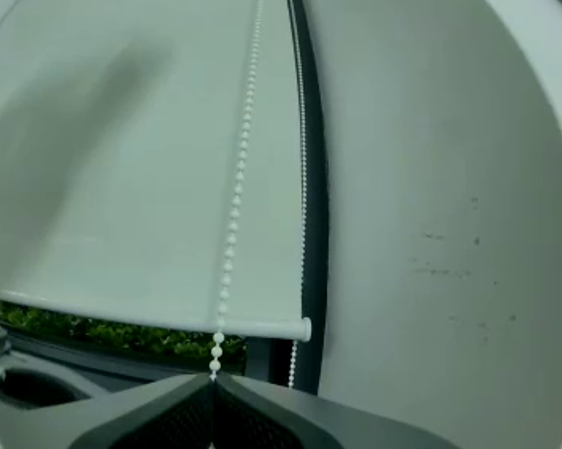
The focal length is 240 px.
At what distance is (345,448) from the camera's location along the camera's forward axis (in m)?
0.046

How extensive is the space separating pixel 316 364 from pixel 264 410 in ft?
0.636

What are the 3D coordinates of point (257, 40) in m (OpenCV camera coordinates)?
(-0.020, -0.273, 0.320)

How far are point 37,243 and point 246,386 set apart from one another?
0.822ft

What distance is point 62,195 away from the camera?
187 millimetres

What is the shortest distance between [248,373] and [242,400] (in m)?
0.216

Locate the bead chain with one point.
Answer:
(242, 148)

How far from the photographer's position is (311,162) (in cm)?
28.9

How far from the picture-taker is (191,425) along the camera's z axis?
0.229 ft

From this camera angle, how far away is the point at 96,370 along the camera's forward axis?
228 mm

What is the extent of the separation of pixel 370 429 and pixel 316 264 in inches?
8.20

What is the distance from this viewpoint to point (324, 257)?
26.5 centimetres

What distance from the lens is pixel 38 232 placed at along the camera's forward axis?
16.8 cm

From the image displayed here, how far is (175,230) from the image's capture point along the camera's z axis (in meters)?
0.207

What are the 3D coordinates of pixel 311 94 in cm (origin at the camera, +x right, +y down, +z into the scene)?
(4.6, -17.4, 31.6)
